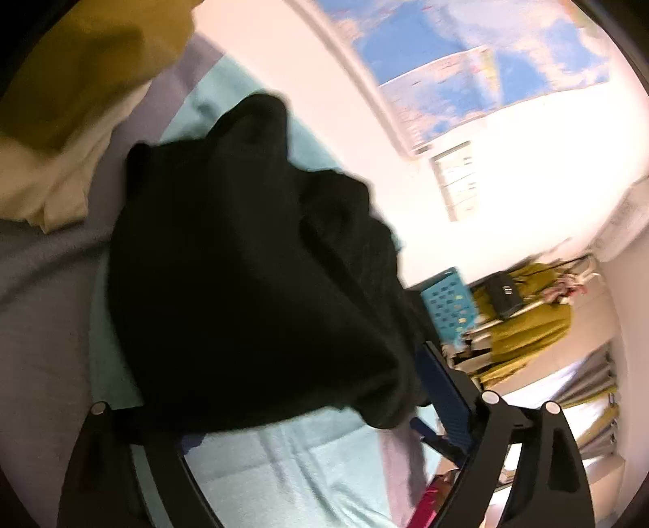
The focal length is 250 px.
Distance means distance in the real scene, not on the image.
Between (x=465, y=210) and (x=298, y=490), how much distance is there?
0.655m

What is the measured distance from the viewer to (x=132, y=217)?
3.65 inches

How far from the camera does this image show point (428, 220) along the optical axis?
0.569 meters

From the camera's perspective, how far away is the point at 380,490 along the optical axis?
0.195 metres

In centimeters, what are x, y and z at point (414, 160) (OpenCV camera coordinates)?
(16.4, -21.5, 39.2)

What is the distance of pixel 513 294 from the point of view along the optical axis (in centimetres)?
96.2

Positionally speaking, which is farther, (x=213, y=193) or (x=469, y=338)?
(x=469, y=338)

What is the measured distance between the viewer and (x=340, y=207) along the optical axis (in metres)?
0.224

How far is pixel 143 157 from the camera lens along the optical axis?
107 millimetres

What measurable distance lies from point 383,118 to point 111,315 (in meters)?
0.387

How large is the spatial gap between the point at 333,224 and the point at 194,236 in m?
0.138

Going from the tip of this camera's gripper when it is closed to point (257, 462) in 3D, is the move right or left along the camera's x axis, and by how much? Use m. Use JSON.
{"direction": "left", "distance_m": 0.037}

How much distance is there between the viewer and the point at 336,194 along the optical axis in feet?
0.741

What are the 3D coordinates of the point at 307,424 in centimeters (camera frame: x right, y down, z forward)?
(-1.2, 10.6, 16.4)

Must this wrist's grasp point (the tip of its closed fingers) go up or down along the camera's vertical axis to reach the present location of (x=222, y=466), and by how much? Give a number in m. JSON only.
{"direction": "down", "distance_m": 0.058}

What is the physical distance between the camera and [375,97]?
274mm

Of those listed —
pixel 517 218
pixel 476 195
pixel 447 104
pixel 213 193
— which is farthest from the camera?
pixel 517 218

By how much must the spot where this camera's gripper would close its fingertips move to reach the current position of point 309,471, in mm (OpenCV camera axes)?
(-9, 103, 12)

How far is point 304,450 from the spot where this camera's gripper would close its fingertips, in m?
0.089

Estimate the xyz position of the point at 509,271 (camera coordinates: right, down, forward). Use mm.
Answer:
(977, -51, 1052)

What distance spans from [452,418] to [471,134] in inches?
18.28

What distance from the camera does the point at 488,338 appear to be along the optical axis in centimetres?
103.0

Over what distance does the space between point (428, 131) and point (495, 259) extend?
824 millimetres

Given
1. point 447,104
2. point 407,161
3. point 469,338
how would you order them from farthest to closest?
1. point 469,338
2. point 407,161
3. point 447,104

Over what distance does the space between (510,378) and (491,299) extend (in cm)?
45.4

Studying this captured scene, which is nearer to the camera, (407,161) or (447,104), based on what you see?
(447,104)

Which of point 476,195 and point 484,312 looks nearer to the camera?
point 476,195
